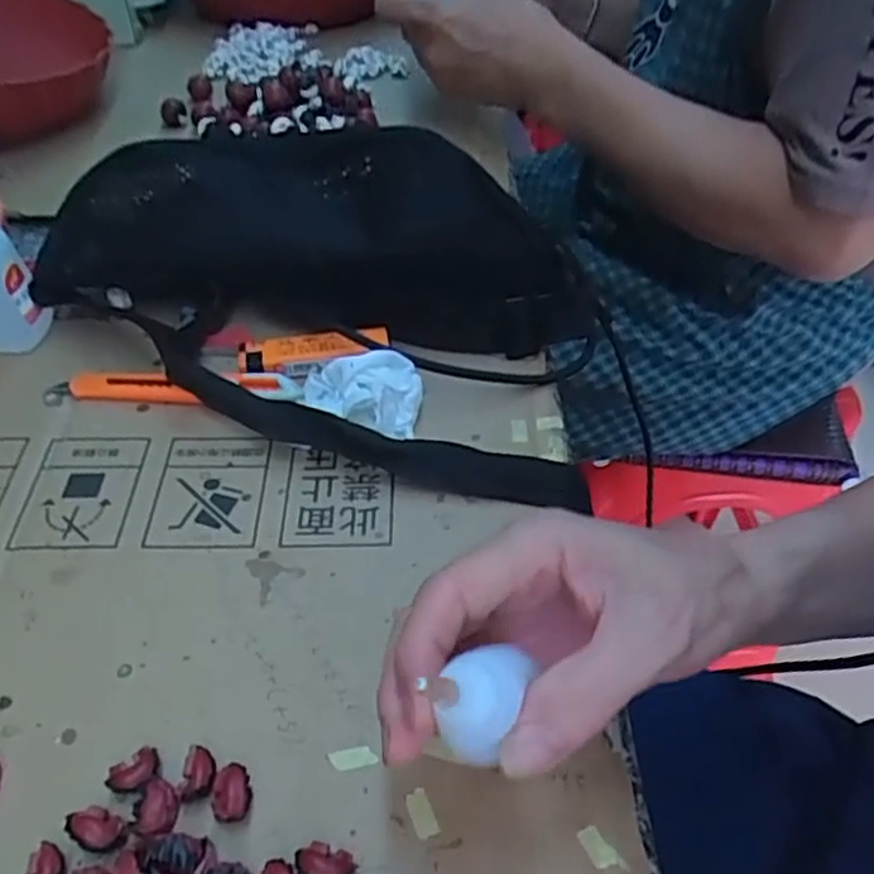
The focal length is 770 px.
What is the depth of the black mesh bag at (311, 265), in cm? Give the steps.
Edge pixels: (32, 293), (583, 473)
True span ≈ 30.3 cm
Span in the image = √((583 − 32)² + (473 − 293)²) = 580 px
Depth = focal length × true span / span in the image = 770 × 30.3 / 580 = 40.2 cm
